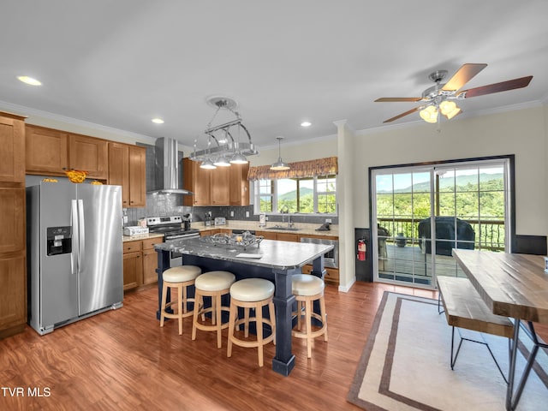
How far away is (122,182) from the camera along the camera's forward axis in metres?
3.98

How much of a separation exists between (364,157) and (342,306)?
258cm

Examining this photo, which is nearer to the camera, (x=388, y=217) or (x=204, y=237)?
(x=204, y=237)

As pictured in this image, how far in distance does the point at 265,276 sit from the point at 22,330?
282 centimetres

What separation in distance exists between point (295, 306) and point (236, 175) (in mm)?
3496

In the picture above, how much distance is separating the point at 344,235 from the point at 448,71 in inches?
95.3

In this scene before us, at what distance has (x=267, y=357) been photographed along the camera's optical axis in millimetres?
2221

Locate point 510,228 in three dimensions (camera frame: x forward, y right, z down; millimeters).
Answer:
(3336, 3305, 317)

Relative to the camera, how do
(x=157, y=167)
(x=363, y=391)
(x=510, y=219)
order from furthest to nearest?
(x=157, y=167)
(x=510, y=219)
(x=363, y=391)

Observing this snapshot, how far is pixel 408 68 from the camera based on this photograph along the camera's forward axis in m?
2.27

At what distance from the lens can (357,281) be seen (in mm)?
4348

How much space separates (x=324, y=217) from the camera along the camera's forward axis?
4.78 metres

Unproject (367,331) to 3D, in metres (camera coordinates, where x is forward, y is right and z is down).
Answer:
(2.65, 1.04, 1.40)

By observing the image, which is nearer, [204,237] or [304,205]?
[204,237]

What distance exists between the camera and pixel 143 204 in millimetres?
4254

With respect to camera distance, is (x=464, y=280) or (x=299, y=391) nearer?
(x=299, y=391)

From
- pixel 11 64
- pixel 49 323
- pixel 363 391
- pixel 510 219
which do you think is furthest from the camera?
pixel 510 219

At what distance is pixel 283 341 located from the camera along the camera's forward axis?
201cm

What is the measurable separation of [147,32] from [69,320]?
324 cm

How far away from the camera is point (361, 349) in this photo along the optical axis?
2324 millimetres

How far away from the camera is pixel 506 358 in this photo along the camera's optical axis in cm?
214

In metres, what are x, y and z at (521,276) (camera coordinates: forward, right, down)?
(1.91, 1.97, 0.56)

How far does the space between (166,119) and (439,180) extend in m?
4.37
